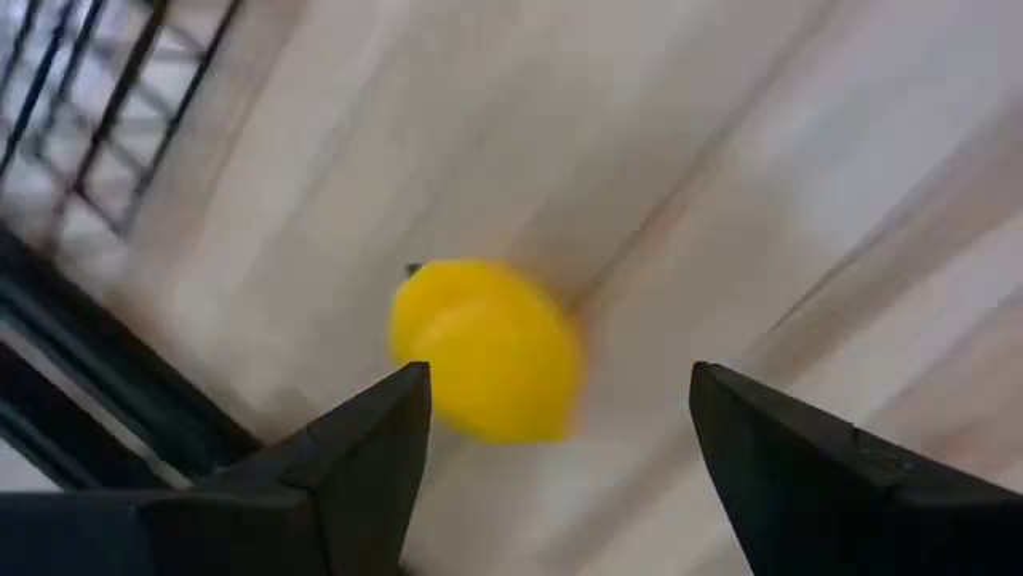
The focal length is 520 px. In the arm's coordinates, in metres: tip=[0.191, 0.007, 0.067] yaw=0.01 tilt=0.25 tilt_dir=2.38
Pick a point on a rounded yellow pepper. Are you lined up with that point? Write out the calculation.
Rounded yellow pepper: at (486, 348)
Going straight down, the gripper lands at: (585, 309)
Gap right in the picture ≈ -0.028 m
Gap up in the picture ≈ -0.006 m
Picture right, in the arm's axes = (cos(yaw), sin(yaw)) = (cos(0.01), sin(0.01)) = (1.000, 0.010)
Picture up, in the arm's axes = (-sin(yaw), cos(yaw)) = (-0.010, 1.000)
Move = gap right × picture right + gap up × picture up = -0.028 × (1.000, 0.010) + (-0.006) × (-0.010, 1.000) = (-0.028, -0.006) m
Target = tip + move = (0.191, 0.007) + (-0.028, -0.006) = (0.163, 0.001) m
Distance to move = √((-0.028)² + (-0.006)²) = 0.029 m
Lined up (within 0.02 m)? 0.029 ≥ 0.02, so no
